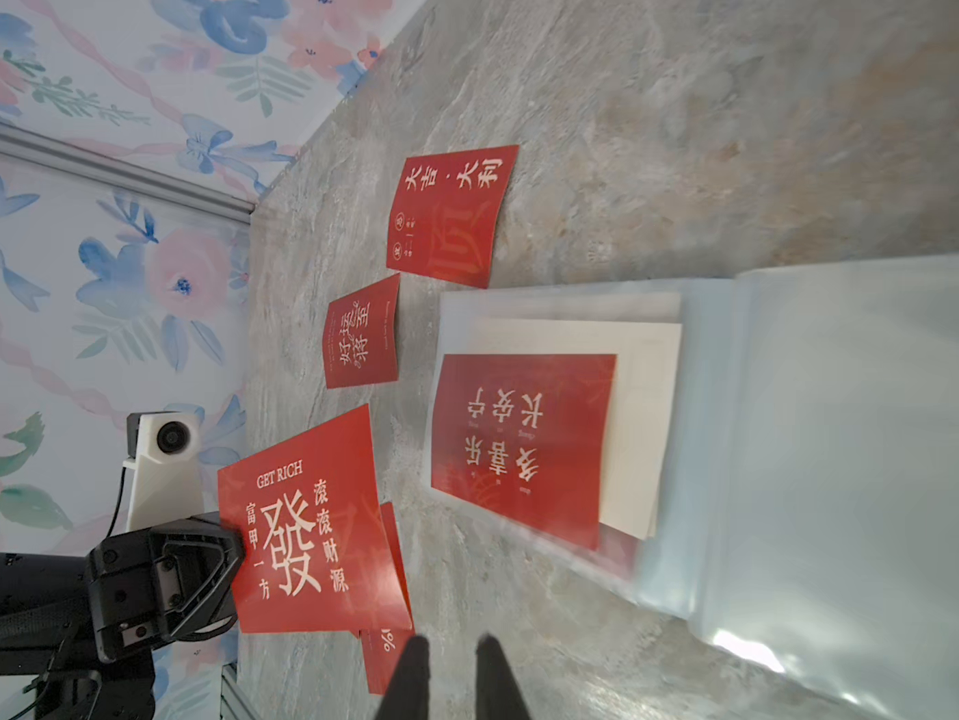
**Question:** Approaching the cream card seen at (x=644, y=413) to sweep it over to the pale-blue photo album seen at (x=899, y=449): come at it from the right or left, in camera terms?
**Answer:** left

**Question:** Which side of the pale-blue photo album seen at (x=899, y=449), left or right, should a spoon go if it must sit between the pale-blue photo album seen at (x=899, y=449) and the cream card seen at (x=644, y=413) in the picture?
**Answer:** left

